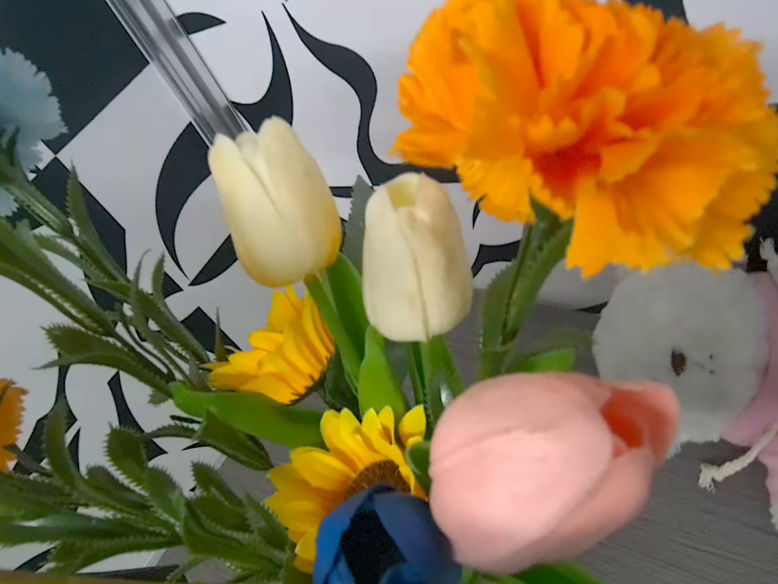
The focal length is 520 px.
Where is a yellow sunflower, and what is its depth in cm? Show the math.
Location: (284, 363)
Endpoints: (252, 333), (312, 387)
Apparent span = √((312 - 252)² + (387 - 333)²) = 81 px
True span ≈ 2.9 cm
Distance = focal length × true span / apparent span = 520 × 2.9 / 81 = 18.6 cm
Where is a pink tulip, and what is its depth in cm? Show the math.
Location: (547, 447)
Endpoints: (431, 473), (652, 473)
Apparent span = 652 - 431 = 221 px
True span ≈ 3.7 cm
Distance = focal length × true span / apparent span = 520 × 3.7 / 221 = 8.7 cm
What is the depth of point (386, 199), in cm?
11.8
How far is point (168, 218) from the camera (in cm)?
54.4
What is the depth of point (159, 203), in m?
0.536
